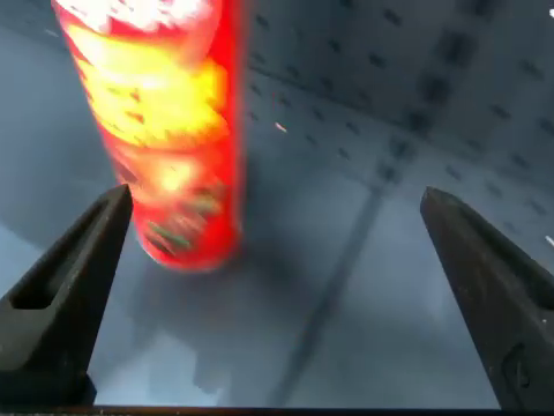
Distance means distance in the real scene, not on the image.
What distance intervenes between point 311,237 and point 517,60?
148mm

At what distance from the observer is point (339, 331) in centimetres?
22.9

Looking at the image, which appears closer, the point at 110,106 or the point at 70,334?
the point at 70,334

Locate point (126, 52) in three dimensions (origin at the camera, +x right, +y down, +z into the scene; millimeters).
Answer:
(-49, -51, 122)

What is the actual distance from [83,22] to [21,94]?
283 mm

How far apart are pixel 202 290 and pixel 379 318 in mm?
109

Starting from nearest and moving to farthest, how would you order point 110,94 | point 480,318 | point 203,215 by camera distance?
point 480,318
point 110,94
point 203,215

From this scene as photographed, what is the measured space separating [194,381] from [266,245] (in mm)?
94

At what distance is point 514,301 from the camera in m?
0.083

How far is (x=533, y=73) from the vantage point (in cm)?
16.8

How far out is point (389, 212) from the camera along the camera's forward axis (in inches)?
10.59

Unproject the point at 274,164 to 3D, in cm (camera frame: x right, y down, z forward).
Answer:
(-0.3, -3.2, 28.2)

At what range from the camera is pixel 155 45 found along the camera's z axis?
0.121 metres

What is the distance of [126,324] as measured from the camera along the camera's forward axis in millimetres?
216

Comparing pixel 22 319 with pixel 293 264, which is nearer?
pixel 22 319

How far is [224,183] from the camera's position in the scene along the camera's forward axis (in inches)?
7.49

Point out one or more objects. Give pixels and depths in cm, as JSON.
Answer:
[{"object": "red can", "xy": [167, 116], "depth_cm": 14.4}]

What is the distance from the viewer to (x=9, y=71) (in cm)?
35.2
